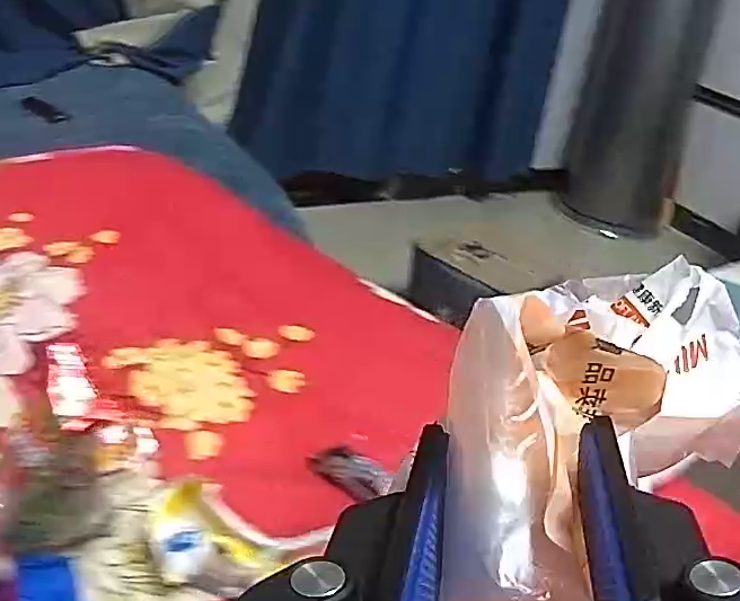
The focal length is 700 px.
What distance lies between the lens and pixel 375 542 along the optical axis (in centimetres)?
9.0

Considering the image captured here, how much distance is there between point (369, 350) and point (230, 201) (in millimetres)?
252

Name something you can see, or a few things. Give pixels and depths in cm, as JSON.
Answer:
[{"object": "blanket", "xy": [238, 266], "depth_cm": 50.5}, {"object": "white bag", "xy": [599, 401], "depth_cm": 11.6}]

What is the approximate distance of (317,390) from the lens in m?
0.397

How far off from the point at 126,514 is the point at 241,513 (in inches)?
2.14

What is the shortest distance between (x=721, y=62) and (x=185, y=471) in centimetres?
254.2

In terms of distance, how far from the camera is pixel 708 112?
232.6 centimetres

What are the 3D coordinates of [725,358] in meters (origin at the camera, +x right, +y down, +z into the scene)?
(0.069, 0.012, 0.123)

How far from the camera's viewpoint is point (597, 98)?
91.47 inches

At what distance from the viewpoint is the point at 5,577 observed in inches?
8.18

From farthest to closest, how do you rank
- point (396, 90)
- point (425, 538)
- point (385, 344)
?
1. point (396, 90)
2. point (385, 344)
3. point (425, 538)

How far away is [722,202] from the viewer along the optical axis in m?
2.363

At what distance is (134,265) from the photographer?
1.581ft

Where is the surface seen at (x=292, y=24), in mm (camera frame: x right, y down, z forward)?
(-229, -734, 1764)

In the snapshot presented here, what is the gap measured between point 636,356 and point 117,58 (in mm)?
1521

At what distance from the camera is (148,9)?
1.466m

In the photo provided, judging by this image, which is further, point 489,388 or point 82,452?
point 82,452

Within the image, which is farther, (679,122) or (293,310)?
(679,122)
